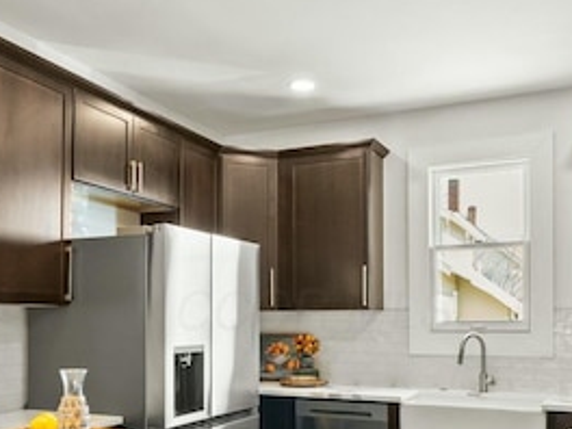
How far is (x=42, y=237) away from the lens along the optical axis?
299 centimetres

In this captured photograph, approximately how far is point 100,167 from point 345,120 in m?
1.99

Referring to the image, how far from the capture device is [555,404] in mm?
3217

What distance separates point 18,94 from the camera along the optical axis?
9.62 feet

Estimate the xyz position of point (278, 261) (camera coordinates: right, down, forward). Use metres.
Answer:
(-0.05, 0.35, 4.39)

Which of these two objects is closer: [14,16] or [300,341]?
[14,16]

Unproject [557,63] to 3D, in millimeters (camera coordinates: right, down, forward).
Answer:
(1563, -839, 3654)

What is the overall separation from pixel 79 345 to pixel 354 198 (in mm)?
2035

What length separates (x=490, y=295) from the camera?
160 inches

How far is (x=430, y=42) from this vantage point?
3.45 metres

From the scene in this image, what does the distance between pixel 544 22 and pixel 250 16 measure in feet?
4.78

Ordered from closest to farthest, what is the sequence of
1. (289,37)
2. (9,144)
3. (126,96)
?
(9,144)
(289,37)
(126,96)

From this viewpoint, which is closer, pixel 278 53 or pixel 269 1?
pixel 269 1

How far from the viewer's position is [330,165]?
436 cm

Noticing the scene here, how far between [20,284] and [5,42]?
1.04m

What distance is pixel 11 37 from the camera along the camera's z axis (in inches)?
134

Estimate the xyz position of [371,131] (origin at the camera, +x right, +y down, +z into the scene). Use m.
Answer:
(0.63, -0.58, 4.61)

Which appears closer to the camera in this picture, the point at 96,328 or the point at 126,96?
the point at 96,328

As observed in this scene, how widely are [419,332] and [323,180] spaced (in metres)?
1.24

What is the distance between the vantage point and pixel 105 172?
3405 mm

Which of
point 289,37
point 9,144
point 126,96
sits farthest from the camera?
point 126,96

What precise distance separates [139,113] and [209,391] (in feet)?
5.31

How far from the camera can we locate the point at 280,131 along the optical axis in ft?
16.2
